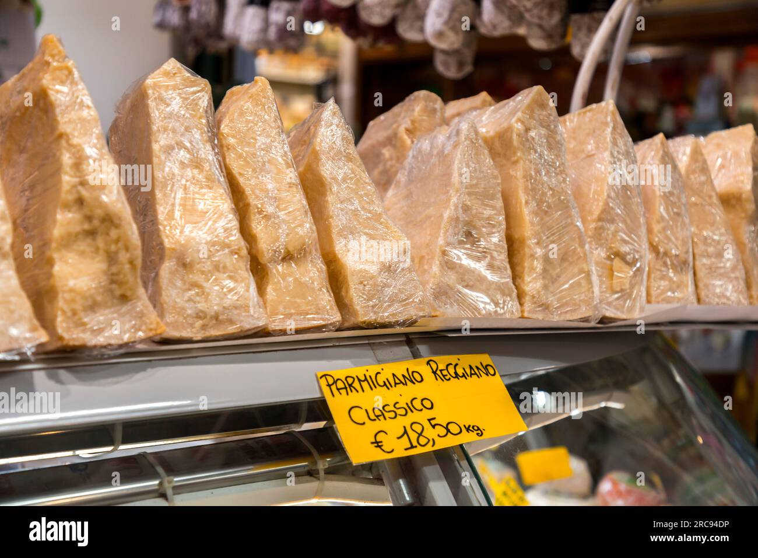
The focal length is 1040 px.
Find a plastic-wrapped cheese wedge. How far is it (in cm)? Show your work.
Location: (185, 209)
Endpoints: (153, 72), (214, 336)
Apparent size = √((214 − 153)² + (336 − 72)²) = 271 px
Physical size ≈ 19.0 cm
Distance from the camera = focal length × physical size ÷ apparent size = 1040 × 19.0 ÷ 271 = 72.9 cm
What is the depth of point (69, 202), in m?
0.678
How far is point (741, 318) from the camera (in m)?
0.962
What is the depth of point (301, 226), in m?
0.772
